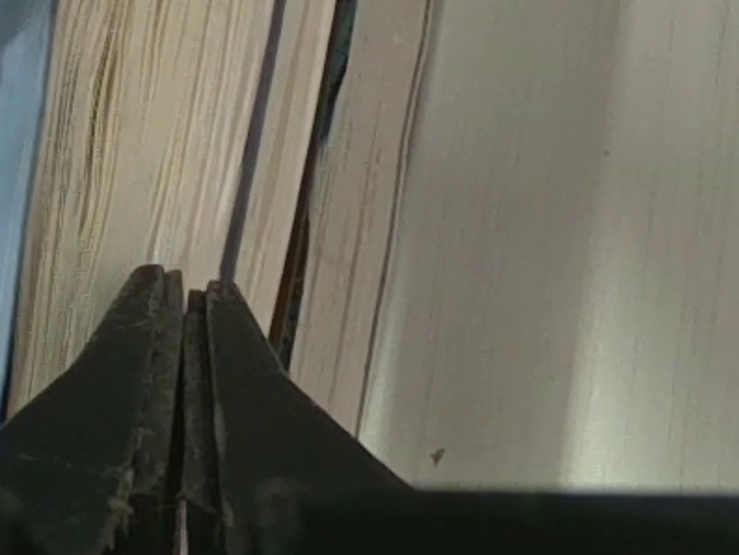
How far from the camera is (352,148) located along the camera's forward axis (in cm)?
20.7

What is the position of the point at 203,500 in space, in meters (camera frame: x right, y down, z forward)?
(-0.012, 0.015, 0.083)

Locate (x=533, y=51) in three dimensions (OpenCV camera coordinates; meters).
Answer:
(0.027, -0.039, 0.207)

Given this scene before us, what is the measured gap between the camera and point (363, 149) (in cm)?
20.9

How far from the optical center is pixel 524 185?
7.97 inches

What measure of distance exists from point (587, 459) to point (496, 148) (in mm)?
54

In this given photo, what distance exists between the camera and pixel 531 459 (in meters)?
0.191

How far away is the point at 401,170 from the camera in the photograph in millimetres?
215

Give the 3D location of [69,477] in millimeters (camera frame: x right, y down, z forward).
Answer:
(-22, 14, 85)

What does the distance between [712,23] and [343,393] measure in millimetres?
83

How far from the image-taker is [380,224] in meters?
0.212

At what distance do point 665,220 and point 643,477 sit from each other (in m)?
0.037

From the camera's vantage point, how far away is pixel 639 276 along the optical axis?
0.613 feet

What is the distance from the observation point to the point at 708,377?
17.7cm

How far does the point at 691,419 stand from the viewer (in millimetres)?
178
